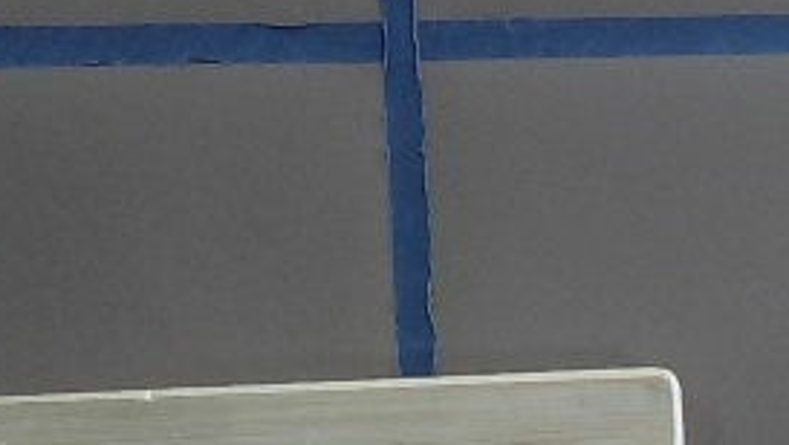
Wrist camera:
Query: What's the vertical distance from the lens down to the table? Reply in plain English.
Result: The lens's height over the table is 32.4cm.
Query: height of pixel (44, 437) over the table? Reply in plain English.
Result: Measured up from the table, pixel (44, 437) is at 1.6cm.
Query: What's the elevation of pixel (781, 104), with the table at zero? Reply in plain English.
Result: Relative to the table, the height of pixel (781, 104) is 0.0cm.
